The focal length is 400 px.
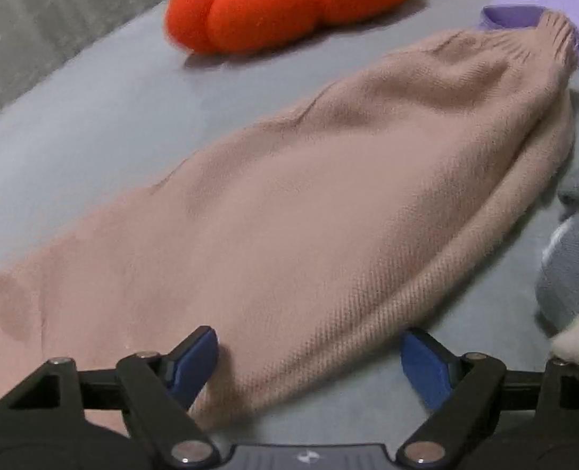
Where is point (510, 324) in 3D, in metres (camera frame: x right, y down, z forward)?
(0.090, 0.036, 0.141)

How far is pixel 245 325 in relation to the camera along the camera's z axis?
6.67 inches

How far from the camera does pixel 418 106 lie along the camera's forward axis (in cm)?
23.0

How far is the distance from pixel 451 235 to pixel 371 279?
1.64 inches

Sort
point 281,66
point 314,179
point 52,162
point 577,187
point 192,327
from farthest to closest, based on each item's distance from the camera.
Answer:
point 52,162
point 281,66
point 314,179
point 192,327
point 577,187

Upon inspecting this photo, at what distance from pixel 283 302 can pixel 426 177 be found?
84mm

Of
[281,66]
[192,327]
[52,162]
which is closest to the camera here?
[192,327]

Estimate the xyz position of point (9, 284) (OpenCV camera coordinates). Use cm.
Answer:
(-20.5, 3.5, 23.5)

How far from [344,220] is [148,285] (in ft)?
0.363

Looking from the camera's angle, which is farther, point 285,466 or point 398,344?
point 398,344

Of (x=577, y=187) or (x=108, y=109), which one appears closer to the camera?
(x=577, y=187)

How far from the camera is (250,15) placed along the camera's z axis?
0.375m

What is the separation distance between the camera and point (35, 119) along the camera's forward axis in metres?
0.679

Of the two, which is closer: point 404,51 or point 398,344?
point 398,344

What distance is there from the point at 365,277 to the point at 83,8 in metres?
2.293

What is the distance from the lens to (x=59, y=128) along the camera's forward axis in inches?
21.52

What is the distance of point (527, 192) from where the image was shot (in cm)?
16.8

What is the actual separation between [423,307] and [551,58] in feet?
0.617

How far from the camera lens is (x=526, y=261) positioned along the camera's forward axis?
15.6cm

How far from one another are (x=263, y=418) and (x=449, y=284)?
9.6cm

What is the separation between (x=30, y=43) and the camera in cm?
164.1

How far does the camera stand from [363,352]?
5.98 inches

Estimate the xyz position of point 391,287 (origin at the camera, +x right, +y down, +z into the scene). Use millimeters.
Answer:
(41, 21, 156)
